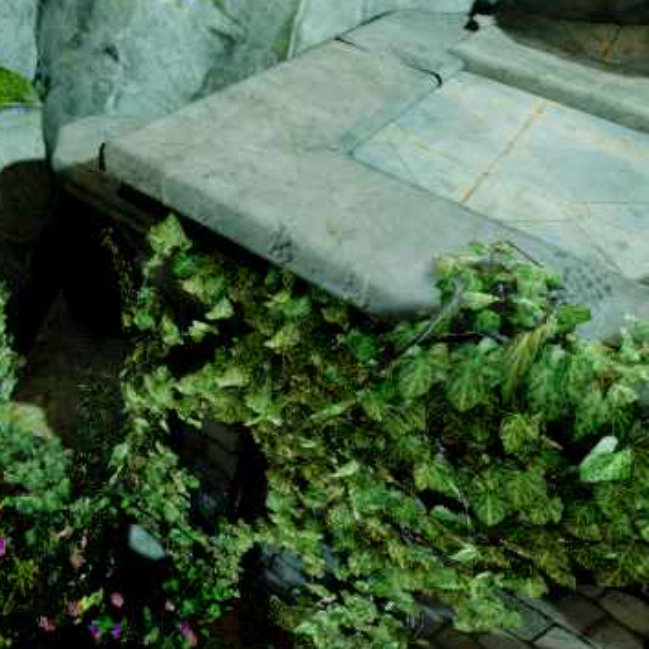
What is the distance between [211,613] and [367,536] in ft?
6.70

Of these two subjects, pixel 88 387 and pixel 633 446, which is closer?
pixel 633 446

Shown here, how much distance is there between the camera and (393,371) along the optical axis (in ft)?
7.34

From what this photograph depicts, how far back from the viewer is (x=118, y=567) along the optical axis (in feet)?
14.8

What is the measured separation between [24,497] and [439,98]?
4.61 m

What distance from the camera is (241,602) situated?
519 centimetres

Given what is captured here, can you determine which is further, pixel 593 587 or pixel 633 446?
pixel 593 587

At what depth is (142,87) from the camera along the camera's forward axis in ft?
14.8

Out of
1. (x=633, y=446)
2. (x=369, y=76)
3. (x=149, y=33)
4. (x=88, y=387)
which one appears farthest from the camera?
(x=88, y=387)

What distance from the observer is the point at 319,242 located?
2338 mm

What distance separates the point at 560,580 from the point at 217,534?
2.92 m

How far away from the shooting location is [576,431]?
1883 mm

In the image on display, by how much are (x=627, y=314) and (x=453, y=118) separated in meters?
1.78

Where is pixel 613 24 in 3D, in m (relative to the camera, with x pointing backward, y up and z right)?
(-4.99, 2.40, 2.24)

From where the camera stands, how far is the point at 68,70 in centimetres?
454

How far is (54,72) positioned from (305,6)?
7.25 feet

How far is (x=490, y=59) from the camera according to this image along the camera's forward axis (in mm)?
4231

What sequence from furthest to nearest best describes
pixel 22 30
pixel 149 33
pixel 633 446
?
pixel 22 30 → pixel 149 33 → pixel 633 446

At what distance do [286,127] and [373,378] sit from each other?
1449mm

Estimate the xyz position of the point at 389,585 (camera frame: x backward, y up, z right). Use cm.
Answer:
(-397, -168, 38)

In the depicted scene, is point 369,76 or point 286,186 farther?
point 369,76

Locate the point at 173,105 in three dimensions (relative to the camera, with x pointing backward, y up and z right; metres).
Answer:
(-4.64, 1.81, -1.27)

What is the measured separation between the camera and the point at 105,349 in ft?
22.3
